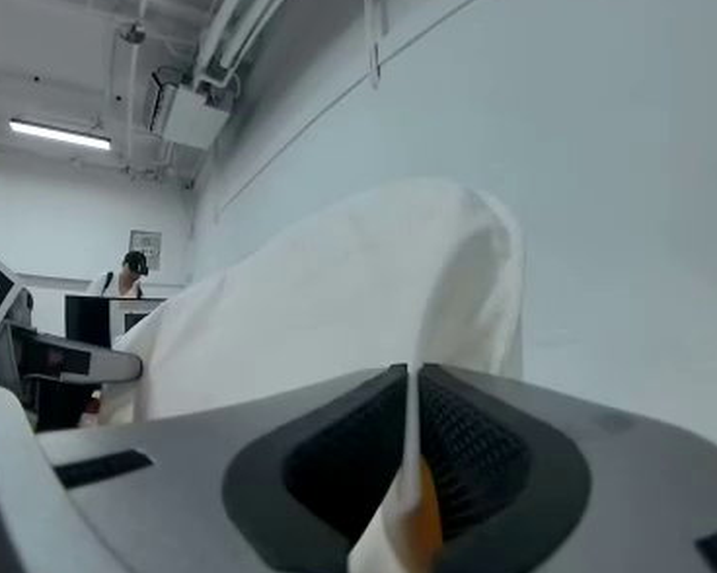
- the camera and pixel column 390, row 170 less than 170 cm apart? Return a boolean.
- true
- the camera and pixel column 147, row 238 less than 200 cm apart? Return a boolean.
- false
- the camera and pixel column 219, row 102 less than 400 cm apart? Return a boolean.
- true
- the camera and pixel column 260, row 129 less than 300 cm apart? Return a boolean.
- true
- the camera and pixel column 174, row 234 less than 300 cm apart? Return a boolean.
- false
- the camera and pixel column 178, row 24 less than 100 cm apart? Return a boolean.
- false
